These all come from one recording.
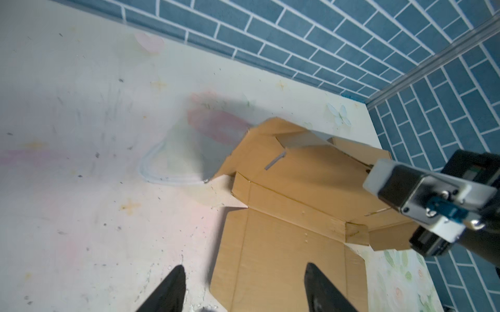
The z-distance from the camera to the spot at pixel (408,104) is 26.3 inches.
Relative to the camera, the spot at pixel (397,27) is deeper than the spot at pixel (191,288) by 8.4 inches.
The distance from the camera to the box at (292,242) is 14.0 inches.
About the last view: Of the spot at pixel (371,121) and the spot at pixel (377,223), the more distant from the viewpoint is the spot at pixel (371,121).
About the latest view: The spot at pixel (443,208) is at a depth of 5.1 inches.
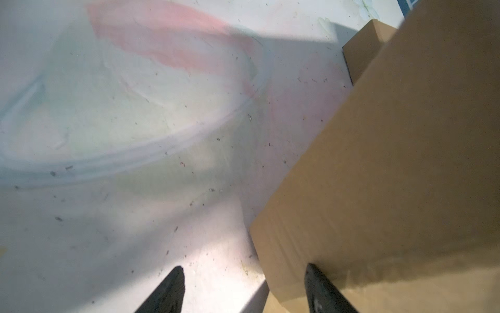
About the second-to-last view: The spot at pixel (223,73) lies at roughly 16.6 inches from the camera.
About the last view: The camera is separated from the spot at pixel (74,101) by 5.4 inches.
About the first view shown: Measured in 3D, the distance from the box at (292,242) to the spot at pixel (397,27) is 23.6 inches.
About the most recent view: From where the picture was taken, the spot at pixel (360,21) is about 14.7 inches away.
